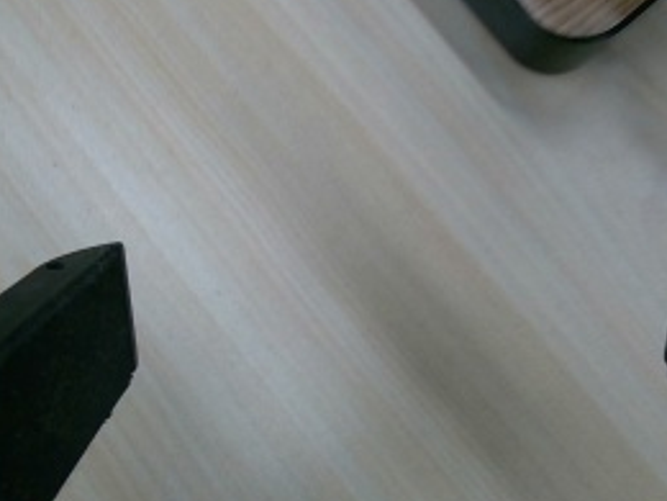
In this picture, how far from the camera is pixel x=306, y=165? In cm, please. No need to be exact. 19 centimetres or so.
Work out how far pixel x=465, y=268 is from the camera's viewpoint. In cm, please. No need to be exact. About 19 centimetres from the camera.
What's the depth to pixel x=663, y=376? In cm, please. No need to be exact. That's 18 centimetres.
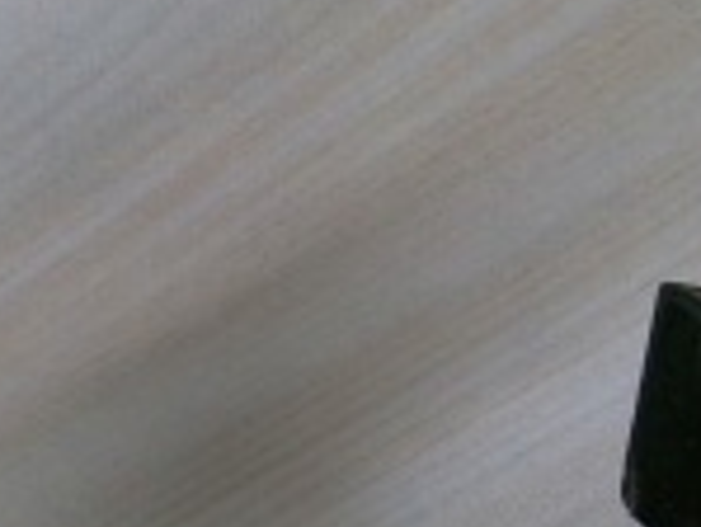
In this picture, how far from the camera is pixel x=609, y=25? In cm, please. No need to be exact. 16 centimetres or so.
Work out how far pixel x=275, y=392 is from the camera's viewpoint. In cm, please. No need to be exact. About 15 centimetres from the camera.
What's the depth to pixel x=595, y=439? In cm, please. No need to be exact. That's 16 centimetres.
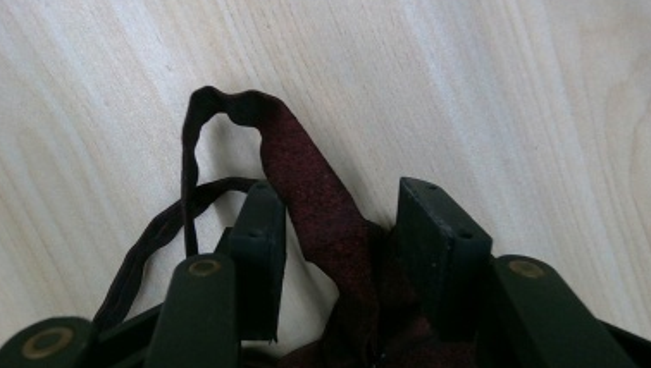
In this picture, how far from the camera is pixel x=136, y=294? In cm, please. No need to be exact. 12 centimetres or so.
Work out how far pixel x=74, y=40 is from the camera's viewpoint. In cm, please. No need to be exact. About 11 centimetres from the camera.
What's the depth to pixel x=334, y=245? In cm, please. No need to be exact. That's 10 centimetres.
